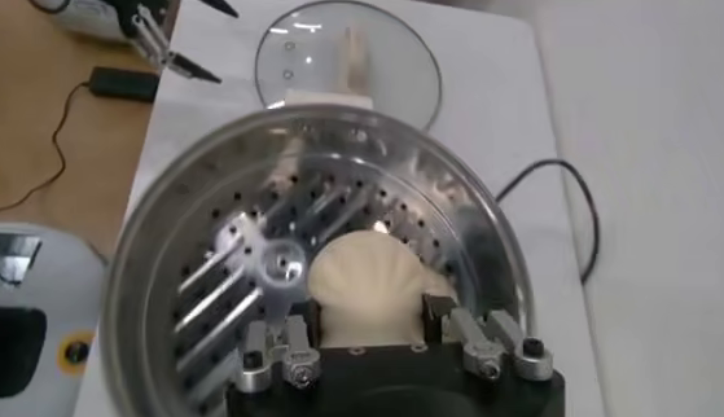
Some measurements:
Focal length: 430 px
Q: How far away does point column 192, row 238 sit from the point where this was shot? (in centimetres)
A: 35.9cm
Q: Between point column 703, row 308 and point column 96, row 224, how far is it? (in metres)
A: 1.368m
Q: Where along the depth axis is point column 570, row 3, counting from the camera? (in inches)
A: 26.1in
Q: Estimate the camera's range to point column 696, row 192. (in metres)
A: 0.431m
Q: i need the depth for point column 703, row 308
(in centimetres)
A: 41.2cm
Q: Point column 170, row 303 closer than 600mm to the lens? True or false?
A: true
